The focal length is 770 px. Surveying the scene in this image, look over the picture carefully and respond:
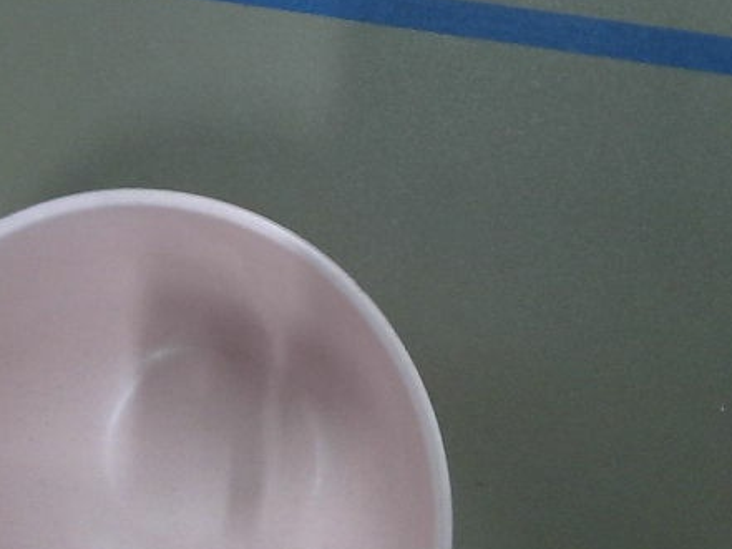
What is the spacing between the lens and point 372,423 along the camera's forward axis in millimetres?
166

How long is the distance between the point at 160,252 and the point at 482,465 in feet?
0.317

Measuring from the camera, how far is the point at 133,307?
6.93 inches

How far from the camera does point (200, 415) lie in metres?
0.190

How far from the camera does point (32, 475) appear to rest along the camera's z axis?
18.5 centimetres

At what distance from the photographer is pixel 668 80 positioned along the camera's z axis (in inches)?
7.76

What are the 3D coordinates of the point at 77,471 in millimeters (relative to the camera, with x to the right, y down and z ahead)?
(-71, 48, 190)

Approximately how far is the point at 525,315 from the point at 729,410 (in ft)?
0.180

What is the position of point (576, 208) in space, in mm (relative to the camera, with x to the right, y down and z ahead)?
(54, -17, 198)

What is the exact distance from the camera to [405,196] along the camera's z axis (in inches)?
7.89

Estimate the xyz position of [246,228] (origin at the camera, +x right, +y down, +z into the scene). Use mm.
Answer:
(-22, -9, 143)

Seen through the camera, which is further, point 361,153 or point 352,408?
point 361,153

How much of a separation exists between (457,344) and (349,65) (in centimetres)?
7.9

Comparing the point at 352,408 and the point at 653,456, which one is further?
the point at 653,456

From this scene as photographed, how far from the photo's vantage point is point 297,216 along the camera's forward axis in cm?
20.2

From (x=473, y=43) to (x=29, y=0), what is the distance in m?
0.124

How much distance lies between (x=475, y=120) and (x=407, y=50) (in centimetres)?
2.6

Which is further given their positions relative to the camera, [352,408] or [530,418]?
[530,418]

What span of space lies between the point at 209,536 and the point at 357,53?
0.420ft

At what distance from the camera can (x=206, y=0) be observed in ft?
0.675

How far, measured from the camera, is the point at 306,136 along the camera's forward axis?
203 mm
